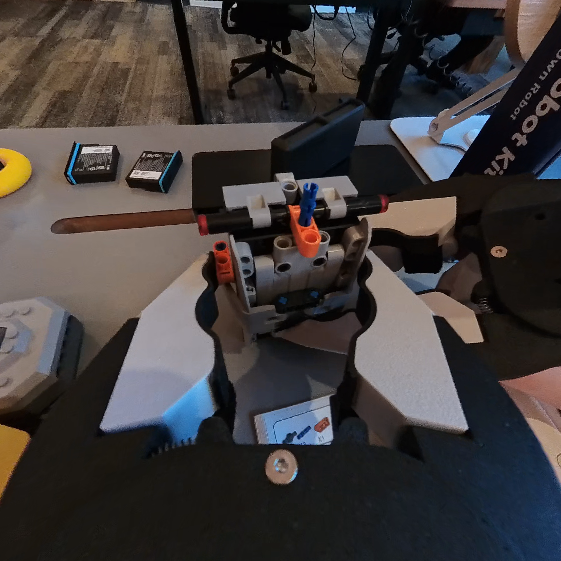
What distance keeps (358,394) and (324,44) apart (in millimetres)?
3521

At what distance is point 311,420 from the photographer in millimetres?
166

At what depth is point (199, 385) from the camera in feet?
0.230

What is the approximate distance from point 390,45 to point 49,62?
9.198 ft

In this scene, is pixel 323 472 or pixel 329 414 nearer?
pixel 323 472

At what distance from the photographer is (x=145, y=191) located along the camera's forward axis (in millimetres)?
278

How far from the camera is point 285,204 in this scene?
11.5 cm

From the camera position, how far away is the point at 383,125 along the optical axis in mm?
380

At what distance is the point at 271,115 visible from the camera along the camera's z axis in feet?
5.929

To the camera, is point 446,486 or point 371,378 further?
point 371,378

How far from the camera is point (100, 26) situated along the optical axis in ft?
8.403

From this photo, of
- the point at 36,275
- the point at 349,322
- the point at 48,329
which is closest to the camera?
the point at 349,322

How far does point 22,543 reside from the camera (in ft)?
0.155

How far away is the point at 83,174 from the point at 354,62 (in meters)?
2.985

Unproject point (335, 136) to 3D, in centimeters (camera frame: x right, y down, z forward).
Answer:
(5.7, -14.4, 27.2)

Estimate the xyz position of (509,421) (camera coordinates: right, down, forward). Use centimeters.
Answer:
(5.1, 3.1, 5.9)

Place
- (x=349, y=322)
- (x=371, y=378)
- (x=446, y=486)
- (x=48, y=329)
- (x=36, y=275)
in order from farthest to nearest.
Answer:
1. (x=36, y=275)
2. (x=48, y=329)
3. (x=349, y=322)
4. (x=371, y=378)
5. (x=446, y=486)

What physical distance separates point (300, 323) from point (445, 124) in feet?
1.129

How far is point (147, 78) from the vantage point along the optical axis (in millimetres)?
2019

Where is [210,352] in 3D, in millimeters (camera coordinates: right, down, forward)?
(-19, 20, 79)

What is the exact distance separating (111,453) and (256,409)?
0.402 feet

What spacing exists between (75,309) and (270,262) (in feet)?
0.560

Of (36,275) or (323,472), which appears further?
(36,275)
